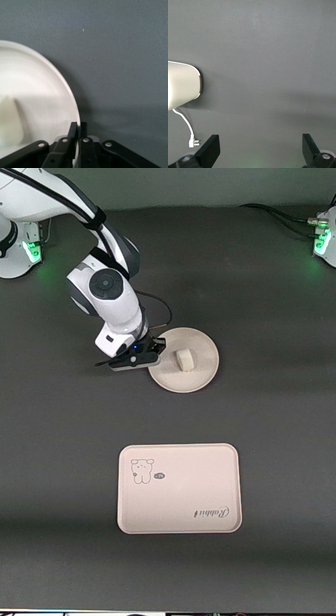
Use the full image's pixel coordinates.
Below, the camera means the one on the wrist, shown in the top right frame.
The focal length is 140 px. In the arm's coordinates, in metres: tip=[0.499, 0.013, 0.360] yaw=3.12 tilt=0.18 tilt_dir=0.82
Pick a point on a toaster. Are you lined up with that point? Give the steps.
Toaster: pixel (174, 90)
Where the gripper would land: (279, 84)
Gap right in the image ≈ -0.293 m
Gap up in the image ≈ 0.010 m, ignoring height (the point only appears below the landing spot because of the viewpoint)
Image right, in the arm's axes = (cos(yaw), sin(yaw)) = (cos(3.12), sin(3.12)) = (-1.000, 0.022)
Image up, in the arm's axes = (-sin(yaw), cos(yaw)) = (-0.022, -1.000)
Move = gap right × image right + gap up × image up = -0.293 × (-1.000, 0.022) + 0.010 × (-0.022, -1.000) = (0.293, -0.016) m
Target = tip + move = (0.499, 0.013) + (0.293, -0.016) = (0.792, -0.003) m
Length of the move = √(0.293² + (-0.016)²) = 0.293 m
Lined up (within 0.02 m)? 0.293 ≥ 0.02, so no
